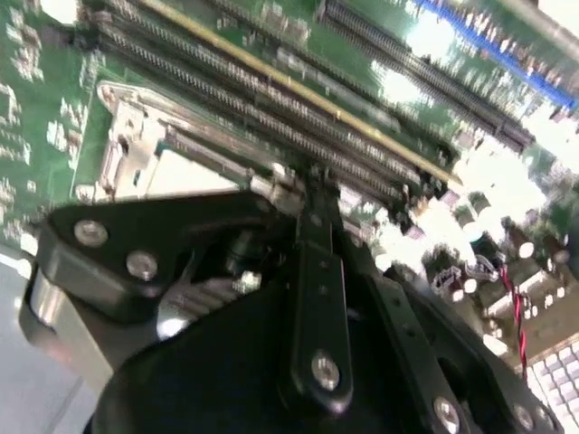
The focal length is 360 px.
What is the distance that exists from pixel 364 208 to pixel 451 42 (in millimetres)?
73

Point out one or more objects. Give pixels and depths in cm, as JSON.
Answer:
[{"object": "cover", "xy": [137, 154], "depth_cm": 15.0}]

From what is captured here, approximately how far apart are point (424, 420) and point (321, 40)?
4.56 inches

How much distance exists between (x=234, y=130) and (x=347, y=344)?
0.101 m

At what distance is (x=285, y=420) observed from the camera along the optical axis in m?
0.059

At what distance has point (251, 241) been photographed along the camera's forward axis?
0.348 ft

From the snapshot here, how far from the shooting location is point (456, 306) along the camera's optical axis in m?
0.184

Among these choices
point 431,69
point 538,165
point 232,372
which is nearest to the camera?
point 232,372

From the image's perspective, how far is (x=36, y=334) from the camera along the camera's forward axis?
0.078 m

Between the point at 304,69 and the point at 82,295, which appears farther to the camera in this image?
the point at 304,69

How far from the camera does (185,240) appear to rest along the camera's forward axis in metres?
0.086

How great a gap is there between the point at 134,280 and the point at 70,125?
0.394ft

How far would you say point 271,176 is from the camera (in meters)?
0.154

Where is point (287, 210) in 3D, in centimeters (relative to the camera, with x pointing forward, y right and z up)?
(13.5, 0.0, 0.2)

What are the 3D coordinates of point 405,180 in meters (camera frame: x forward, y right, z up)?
(0.147, 0.048, 0.014)

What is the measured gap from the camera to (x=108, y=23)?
0.124 meters

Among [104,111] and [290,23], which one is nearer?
[290,23]

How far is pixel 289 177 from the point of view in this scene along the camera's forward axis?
0.521 feet
